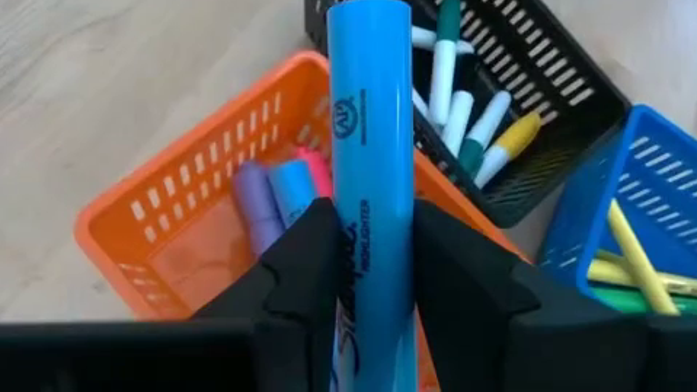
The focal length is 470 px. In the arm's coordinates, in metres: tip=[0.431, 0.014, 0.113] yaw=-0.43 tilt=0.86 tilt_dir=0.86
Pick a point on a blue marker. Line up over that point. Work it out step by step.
Blue marker: pixel (371, 86)
Where the gripper would land: (367, 217)
Error right in the picture ≈ -0.010 m
Error up in the picture ≈ 0.017 m
Picture right, in the arm's axes = (cos(yaw), sin(yaw)) = (cos(-0.43), sin(-0.43)) = (0.909, -0.417)
Picture up, in the arm's axes = (-sin(yaw), cos(yaw)) = (0.417, 0.909)
Move = error right * picture right + error up * picture up = -0.010 * (0.909, -0.417) + 0.017 * (0.417, 0.909) = (-0.002, 0.020) m
Goal = tip + move = (0.431, 0.014) + (-0.002, 0.020) = (0.429, 0.034) m
Length of the move = sqrt((-0.002)^2 + 0.020^2) = 0.02010 m
Lined up to begin with (within 0.02 m)? 0.02010 >= 0.02, so no
